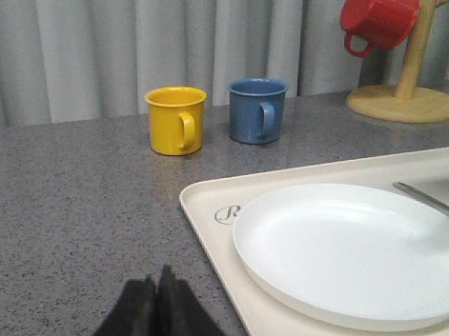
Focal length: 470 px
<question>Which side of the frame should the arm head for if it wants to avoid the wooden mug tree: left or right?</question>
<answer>left</answer>
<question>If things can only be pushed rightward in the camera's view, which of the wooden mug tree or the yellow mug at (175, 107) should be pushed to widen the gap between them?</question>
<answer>the wooden mug tree</answer>
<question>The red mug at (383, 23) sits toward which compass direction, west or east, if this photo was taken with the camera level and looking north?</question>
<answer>east</answer>
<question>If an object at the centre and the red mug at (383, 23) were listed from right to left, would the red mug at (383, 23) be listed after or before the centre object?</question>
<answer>before</answer>
